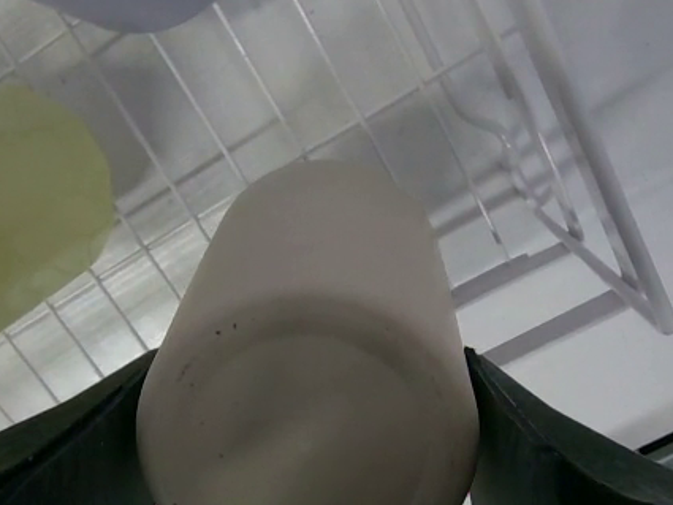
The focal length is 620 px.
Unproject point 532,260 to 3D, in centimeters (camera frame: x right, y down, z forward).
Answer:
(9.7, 0.4, 30.7)

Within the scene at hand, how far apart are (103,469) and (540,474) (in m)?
0.071

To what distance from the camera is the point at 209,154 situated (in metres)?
0.294

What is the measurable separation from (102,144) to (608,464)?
26.9 cm

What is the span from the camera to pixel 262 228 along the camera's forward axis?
137 millimetres

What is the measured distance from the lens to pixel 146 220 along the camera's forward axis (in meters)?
0.304

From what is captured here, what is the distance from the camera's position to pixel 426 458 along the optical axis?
11.2 centimetres

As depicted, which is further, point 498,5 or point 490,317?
point 490,317

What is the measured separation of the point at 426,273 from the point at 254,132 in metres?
0.174

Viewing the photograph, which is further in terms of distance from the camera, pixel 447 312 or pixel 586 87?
pixel 586 87

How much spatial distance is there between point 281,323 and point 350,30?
20.1cm

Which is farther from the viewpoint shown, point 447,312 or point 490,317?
point 490,317

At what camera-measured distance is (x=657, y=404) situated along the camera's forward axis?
0.331 meters

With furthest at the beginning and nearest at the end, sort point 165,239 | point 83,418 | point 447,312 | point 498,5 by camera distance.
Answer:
point 165,239 → point 498,5 → point 447,312 → point 83,418

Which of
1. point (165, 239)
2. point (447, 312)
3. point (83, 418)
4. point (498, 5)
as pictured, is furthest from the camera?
point (165, 239)

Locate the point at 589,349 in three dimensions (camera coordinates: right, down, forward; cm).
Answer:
(13.2, 5.0, 32.1)

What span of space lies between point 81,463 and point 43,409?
0.900 ft

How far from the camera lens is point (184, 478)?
0.376 feet

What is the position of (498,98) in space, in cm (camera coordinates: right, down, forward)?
(7.3, -6.9, 28.5)

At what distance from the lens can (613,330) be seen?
1.043 feet

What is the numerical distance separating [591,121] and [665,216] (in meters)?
0.061

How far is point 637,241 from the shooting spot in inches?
6.61

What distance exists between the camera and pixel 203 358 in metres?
0.111
